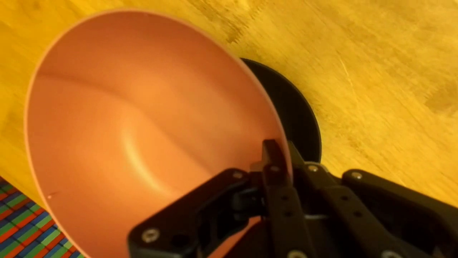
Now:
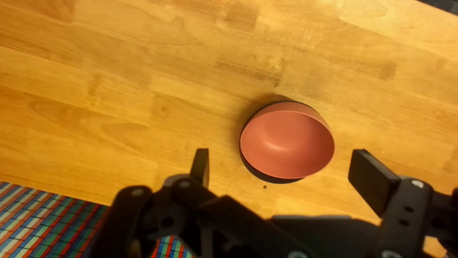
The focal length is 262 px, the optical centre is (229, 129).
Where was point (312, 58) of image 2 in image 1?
[313, 13]
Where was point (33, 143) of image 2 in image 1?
out of view
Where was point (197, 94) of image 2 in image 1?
[95, 2]
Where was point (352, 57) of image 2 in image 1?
[390, 41]
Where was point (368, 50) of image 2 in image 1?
[428, 39]
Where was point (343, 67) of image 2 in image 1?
[366, 54]
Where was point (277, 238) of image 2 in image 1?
on the gripper
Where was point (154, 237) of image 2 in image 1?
on the gripper
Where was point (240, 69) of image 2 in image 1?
out of view
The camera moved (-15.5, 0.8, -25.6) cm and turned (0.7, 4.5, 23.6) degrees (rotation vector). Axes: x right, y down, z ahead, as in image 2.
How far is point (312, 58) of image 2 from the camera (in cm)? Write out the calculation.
Same point in image 1: (313, 13)
Lens distortion: small
Without the rotation = (313, 13) rotated by (-0.7, -4.5, -23.6) degrees = (240, -1)
Parallax in x = 240 - 312 = -72 px
Pixels from centre = 240 - 229 = 11 px
Depth = (focal length · move right - pixels from centre · move ahead) / parallax = (262 · (-15.5) - 11 · (-25.6)) / (-72) = (-4061 - (-281.6)) / (-72) = -3779.4 / (-72) = 52.5 cm
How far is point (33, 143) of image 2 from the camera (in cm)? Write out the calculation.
Same point in image 1: out of view, so can't triangulate
Depth by eye ≈ 57.2 cm
